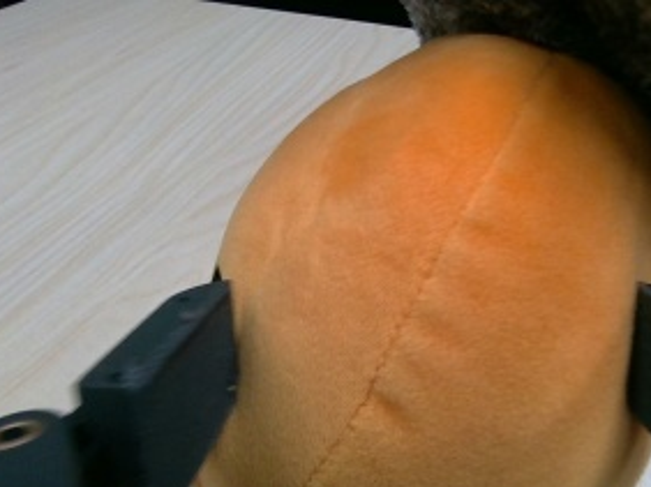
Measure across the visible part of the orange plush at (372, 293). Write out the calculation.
Real span ≈ 6.9 cm
Opposite edges: (227, 278), (631, 320)
Span in pixels = √((631 - 227)² + (320 - 278)²) = 406 px
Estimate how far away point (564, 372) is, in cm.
7.4
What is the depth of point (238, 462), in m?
0.08
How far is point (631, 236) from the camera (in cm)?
8.3
